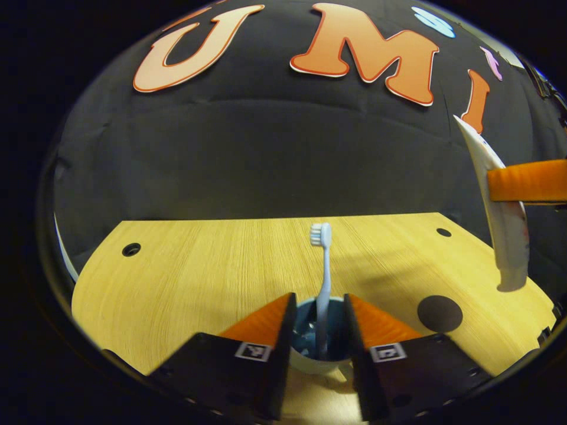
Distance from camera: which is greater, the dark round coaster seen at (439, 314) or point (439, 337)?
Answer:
The dark round coaster seen at (439, 314) sits farther back.
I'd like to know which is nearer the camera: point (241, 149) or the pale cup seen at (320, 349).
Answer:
The pale cup seen at (320, 349) is closer to the camera.
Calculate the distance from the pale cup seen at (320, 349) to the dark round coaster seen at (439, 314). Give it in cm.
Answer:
Estimated: 26.6 centimetres.
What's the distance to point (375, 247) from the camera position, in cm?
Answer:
About 38.3 centimetres from the camera.
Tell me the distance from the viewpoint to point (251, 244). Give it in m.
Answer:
The depth is 0.395 metres.
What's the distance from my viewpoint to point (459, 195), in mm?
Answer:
It's about 520 millimetres away.
